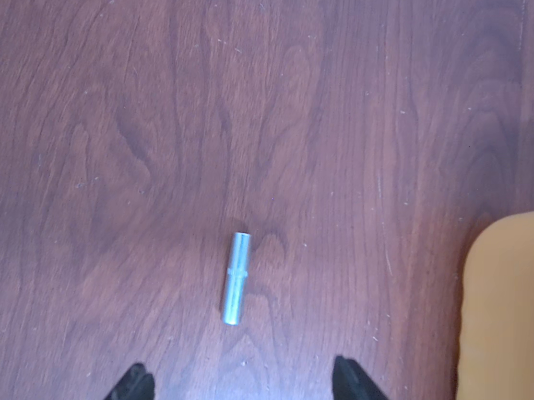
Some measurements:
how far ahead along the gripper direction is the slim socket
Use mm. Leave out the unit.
74
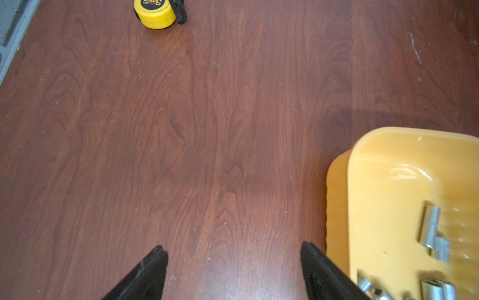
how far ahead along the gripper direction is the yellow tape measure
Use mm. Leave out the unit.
244
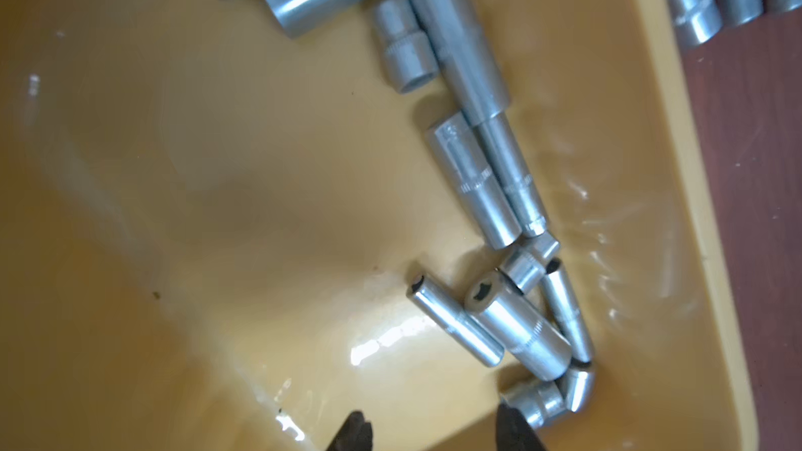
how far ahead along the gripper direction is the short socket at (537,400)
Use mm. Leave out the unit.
41
